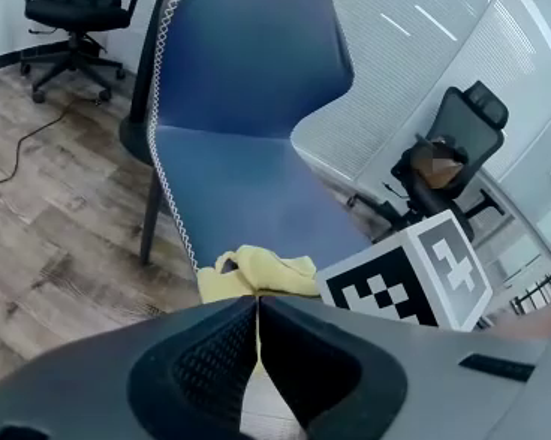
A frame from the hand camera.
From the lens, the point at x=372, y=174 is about 162.4cm away.
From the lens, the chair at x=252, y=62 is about 34.5cm away.
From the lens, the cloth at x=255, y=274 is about 23.7cm away.
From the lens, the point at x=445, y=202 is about 118.2cm away.
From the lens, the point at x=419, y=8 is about 83.5cm away.
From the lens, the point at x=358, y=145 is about 148.8cm away.
